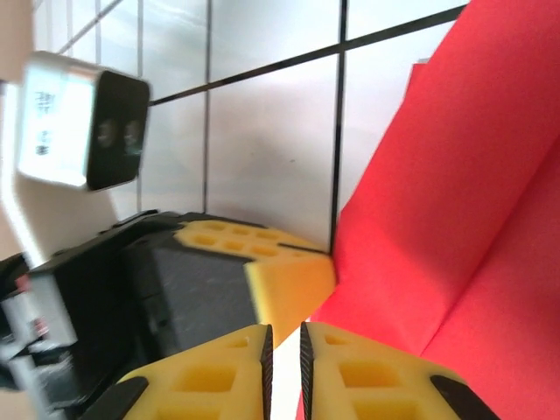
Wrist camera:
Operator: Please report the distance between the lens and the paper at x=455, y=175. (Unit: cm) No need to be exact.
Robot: It's 11 cm away.
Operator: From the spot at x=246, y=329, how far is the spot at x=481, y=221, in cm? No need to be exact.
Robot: About 8 cm, straight-line.
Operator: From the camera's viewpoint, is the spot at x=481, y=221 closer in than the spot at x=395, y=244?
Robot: Yes
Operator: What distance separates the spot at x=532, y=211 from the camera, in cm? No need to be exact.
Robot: 10 cm from the camera.
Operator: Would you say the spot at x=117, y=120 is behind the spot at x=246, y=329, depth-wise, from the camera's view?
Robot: Yes
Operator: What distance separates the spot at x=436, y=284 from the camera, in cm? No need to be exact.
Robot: Approximately 12 cm.
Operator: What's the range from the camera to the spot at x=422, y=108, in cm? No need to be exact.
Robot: It's 12 cm away.
